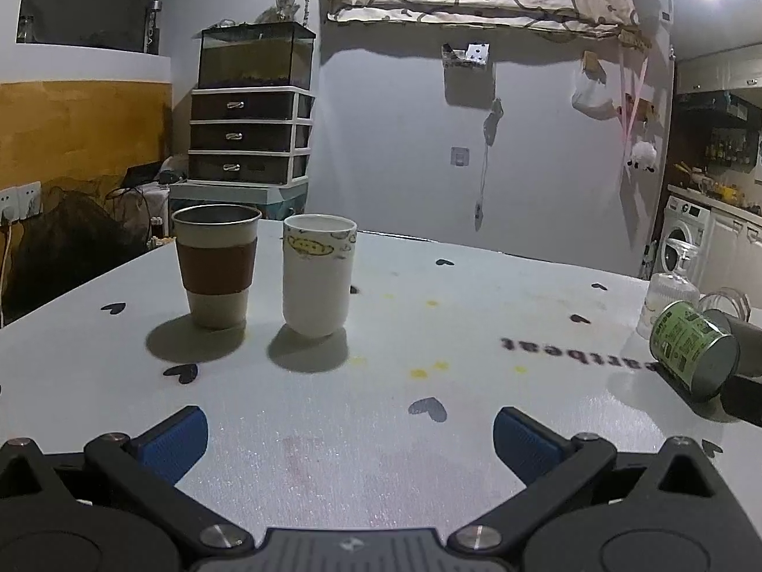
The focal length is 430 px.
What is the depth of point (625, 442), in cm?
26.1
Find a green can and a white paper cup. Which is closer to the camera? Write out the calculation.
Green can: pixel (692, 347), depth ≈ 29.9 cm
White paper cup: pixel (317, 243), depth ≈ 33.2 cm
Depths: 29.9 < 33.2
Closer to the camera: green can
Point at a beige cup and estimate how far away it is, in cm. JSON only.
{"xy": [217, 238], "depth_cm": 33.6}
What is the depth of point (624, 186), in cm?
106.4
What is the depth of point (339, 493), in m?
0.218
